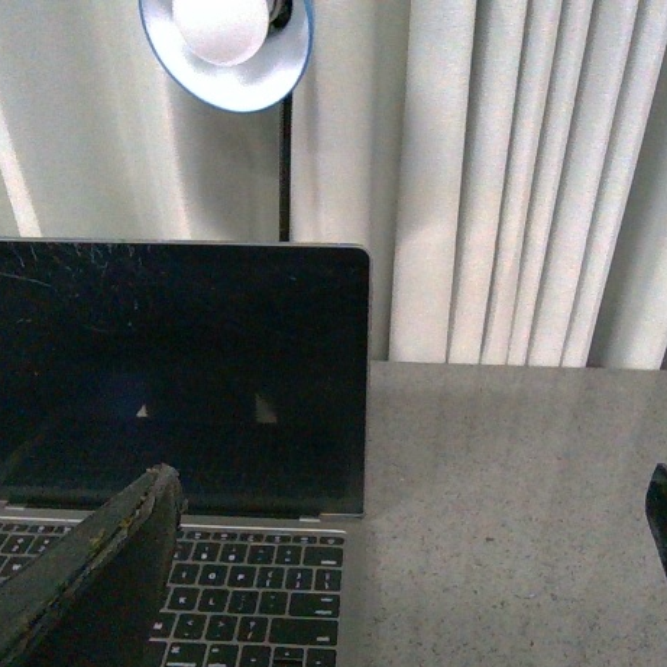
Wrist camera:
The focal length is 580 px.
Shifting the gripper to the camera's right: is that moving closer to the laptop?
no
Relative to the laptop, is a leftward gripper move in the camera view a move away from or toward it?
toward
